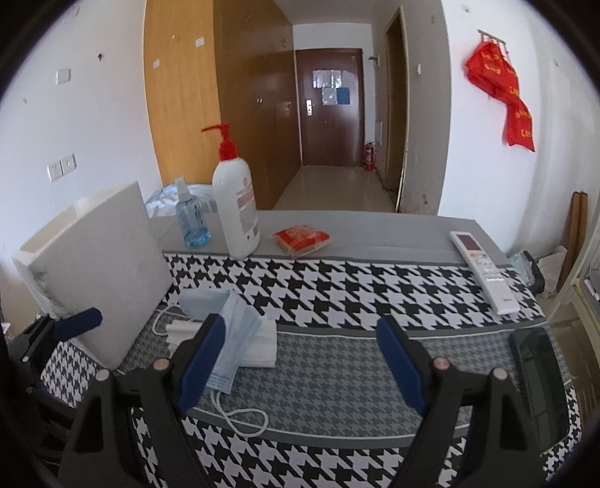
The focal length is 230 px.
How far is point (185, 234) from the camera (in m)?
0.37
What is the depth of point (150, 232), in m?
0.25
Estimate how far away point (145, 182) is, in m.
1.25
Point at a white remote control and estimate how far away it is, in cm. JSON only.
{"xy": [486, 272], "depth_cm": 24.6}
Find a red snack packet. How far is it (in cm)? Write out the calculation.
Location: (300, 238)
Edge pixels: (279, 247), (325, 231)
Size in the image = sqrt((325 - 279)^2 + (247 - 231)^2) = 49 px
True size: about 7.2 cm
Distance from the camera = focal length * true size / size in the image = 230 * 7.2 / 49 = 33.8 cm
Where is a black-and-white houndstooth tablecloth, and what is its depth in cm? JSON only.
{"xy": [375, 289], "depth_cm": 27.4}
